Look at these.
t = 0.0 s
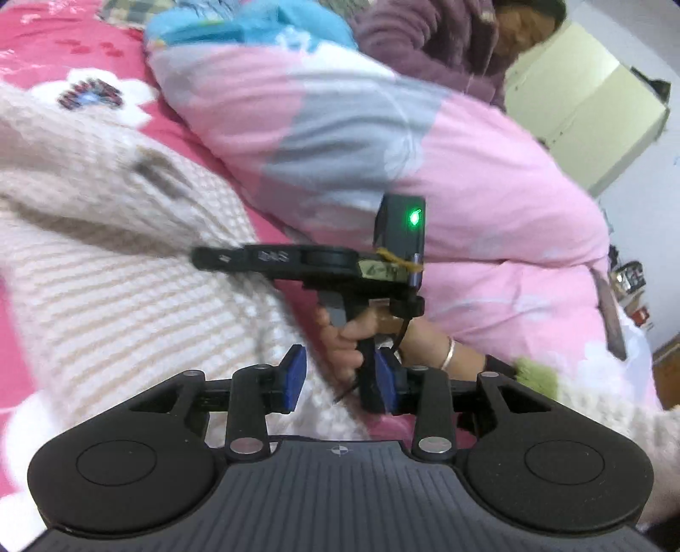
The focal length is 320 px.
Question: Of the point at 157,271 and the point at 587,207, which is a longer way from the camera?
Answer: The point at 587,207 is further.

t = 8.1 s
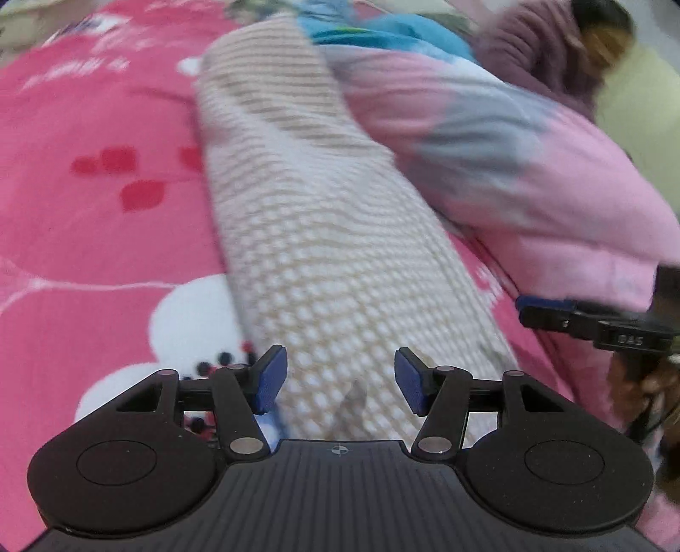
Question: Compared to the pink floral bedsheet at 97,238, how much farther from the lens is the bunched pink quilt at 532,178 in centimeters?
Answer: By about 16.0cm.

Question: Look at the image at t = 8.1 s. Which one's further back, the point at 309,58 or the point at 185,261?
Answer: Looks like the point at 309,58.

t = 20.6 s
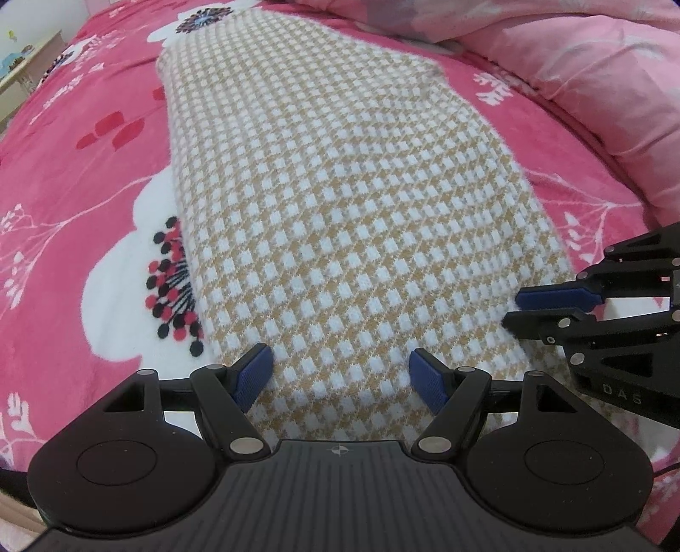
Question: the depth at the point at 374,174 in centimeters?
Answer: 18.1cm from the camera.

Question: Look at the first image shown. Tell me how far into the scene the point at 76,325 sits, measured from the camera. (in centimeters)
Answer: It's about 14.5cm away.

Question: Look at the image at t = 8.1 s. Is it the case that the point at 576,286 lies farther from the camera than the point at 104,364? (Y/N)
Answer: Y

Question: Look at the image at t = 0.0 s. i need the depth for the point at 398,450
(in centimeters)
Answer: 6.0cm or so.

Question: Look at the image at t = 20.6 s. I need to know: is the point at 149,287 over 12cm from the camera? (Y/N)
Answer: Y

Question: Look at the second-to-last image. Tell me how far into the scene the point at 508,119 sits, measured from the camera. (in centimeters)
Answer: 32.7cm, roughly.

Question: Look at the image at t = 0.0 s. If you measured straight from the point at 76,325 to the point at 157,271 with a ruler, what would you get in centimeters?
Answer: That's roughly 7.9cm.

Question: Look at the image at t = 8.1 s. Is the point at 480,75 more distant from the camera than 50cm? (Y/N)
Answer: N

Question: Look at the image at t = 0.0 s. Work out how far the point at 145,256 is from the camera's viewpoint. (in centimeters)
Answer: The point at 145,256 sits about 20.9cm away.

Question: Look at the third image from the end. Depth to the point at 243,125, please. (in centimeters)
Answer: 35.6cm.

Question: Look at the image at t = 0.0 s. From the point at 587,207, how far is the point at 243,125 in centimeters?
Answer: Roughly 46.6cm in a straight line.

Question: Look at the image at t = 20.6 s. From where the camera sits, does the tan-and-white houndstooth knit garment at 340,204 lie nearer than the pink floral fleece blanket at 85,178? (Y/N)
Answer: Y

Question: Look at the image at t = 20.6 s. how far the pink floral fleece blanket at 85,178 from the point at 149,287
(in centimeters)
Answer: About 17.9cm.

